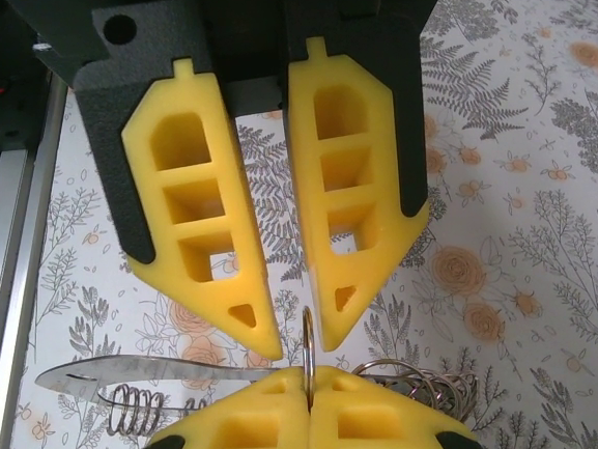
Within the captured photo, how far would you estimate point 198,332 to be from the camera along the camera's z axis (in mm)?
276

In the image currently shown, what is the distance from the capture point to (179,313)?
0.928 feet

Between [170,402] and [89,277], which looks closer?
[170,402]

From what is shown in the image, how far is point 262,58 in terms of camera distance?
0.358 feet

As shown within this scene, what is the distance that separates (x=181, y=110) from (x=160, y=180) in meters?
0.014

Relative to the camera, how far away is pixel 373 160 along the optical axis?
83mm

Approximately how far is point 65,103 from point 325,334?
393mm

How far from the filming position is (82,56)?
0.091m

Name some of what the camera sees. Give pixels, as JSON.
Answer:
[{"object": "keyring", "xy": [308, 338]}]

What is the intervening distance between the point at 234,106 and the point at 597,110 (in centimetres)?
42.7

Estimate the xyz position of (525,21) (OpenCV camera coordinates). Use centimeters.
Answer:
(26.6, -23.8, 47.1)

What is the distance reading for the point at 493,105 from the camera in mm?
398

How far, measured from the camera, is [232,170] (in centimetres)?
8.1

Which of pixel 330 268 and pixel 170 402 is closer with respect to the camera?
pixel 330 268

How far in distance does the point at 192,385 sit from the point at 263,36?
227 millimetres

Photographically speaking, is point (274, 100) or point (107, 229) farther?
point (107, 229)

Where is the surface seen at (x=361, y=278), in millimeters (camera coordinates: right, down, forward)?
(13, 12, 87)

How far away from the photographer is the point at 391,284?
11.75 inches
